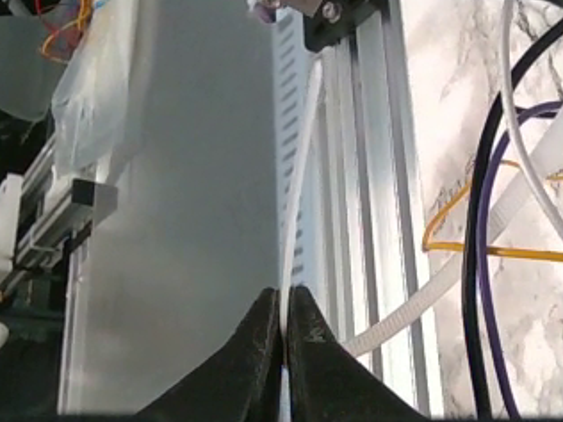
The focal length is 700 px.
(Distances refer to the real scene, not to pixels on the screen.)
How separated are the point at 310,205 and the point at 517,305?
16.5cm

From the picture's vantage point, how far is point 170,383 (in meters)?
0.54

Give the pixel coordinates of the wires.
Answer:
(481, 235)

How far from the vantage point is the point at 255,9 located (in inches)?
20.51

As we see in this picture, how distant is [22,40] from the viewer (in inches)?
82.43

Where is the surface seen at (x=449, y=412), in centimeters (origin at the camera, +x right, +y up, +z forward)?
(7.2, -8.5, 29.4)

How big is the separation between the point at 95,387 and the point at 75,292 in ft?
0.47

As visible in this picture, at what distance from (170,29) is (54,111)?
0.789 feet

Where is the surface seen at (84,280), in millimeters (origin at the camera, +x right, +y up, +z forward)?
(-215, -76, 769)

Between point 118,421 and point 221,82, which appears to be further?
point 221,82

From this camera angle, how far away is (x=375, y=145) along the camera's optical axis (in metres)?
0.38

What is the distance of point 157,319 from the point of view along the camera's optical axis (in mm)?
586

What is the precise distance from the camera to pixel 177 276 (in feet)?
1.85

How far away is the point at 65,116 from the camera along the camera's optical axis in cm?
81.5

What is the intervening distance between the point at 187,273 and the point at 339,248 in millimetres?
199

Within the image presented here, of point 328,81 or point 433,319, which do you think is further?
point 328,81

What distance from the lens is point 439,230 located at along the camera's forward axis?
32.1 cm

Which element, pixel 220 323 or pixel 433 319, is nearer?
pixel 433 319
